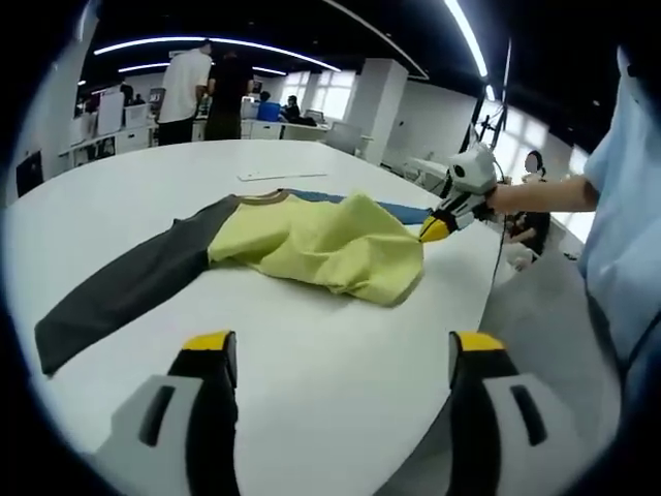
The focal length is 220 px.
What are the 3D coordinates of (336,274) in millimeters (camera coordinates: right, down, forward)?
(-5, 36, 250)

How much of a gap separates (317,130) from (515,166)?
4.015 metres

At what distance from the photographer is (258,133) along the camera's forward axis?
2190mm

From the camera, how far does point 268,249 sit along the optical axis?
27.5 centimetres

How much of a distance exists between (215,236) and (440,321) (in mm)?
340

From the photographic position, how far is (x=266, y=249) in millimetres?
274

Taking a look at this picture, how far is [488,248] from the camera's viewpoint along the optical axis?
540 mm

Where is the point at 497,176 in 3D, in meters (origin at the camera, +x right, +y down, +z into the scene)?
(0.268, -0.114, 0.288)

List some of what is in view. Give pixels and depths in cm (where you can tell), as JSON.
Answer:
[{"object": "blue sleeve", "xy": [398, 211]}, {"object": "dark grey sleeve", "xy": [124, 289]}, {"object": "white table", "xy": [310, 413], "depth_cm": 13.6}]

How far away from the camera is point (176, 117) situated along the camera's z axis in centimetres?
122.9

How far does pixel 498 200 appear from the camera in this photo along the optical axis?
0.300 meters

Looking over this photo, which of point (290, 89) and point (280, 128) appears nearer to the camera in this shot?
point (280, 128)

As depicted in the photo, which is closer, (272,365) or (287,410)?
(287,410)

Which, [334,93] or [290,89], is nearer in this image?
[334,93]

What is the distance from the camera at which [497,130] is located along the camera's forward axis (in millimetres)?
1273

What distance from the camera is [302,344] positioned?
192 mm

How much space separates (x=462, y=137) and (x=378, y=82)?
2195mm

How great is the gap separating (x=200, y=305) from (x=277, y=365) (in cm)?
10.4
